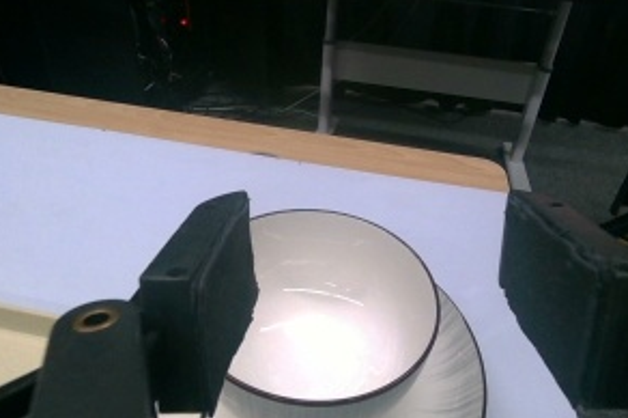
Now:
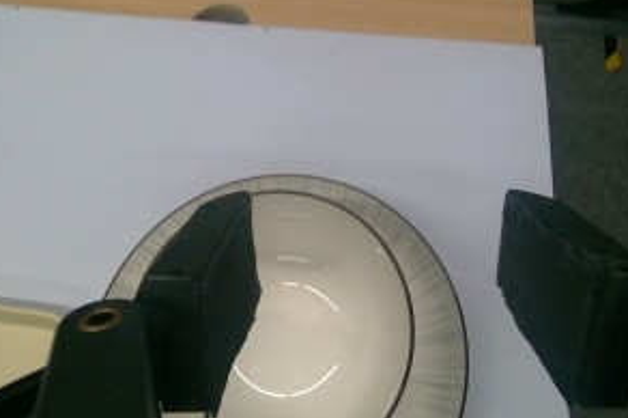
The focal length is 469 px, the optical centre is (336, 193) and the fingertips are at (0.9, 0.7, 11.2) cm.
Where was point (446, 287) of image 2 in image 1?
[459, 324]
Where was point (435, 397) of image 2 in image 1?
out of view
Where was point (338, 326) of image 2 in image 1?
[358, 351]
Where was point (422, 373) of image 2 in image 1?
[440, 401]
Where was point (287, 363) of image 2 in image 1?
[306, 380]
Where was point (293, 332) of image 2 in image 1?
[313, 354]
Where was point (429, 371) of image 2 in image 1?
[446, 398]
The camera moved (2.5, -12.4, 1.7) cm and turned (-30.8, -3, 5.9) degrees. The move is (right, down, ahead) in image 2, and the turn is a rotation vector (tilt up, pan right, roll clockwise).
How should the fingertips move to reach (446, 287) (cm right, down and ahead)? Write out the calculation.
In image 1: (459, 324)
Lens distortion: small
With the camera's turn undone = (459, 324) rotated by (30.8, 3, -5.9) degrees = (487, 51)
Shift in y = 51 − 287 = -236 px
Pixels from centre = 51 − 193 = -142 px
Depth = (focal length × move down − pixels from centre × move ahead) ÷ shift = (469 × (-12.4) − (-142) × 1.7) ÷ (-236) = (-5815.6 − (-241.4)) ÷ (-236) = -5574.2 ÷ (-236) = 23.6 cm
Right of the camera = (x − centre x) × depth ÷ focal length = (446 − 336) × 23.6 ÷ 469 = 5.5 cm
Down from the camera = (y − centre y) × depth ÷ focal length = (287 − 193) × 23.6 ÷ 469 = 4.7 cm
Offset = (right, down, depth) − fingertips = (5.5, 4.7, 23.6) − (0.9, 0.7, 11.2) = (4.6, 4.0, 12.4) cm
Is that point where the fingertips would close? no
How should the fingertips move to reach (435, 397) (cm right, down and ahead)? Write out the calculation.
In image 1: out of view, so can't triangulate
Estimated depth ≈ 21.8 cm
Right of the camera = (x − centre x) × depth ÷ focal length = (435 − 336) × 21.8 ÷ 469 = 4.6 cm
Down from the camera = (y − centre y) × depth ÷ focal length = (397 − 193) × 21.8 ÷ 469 = 9.5 cm
Offset = (right, down, depth) − fingertips = (4.6, 9.5, 21.8) − (0.9, 0.7, 11.2) = (3.7, 8.8, 10.6) cm
Is that point where the fingertips would close? no
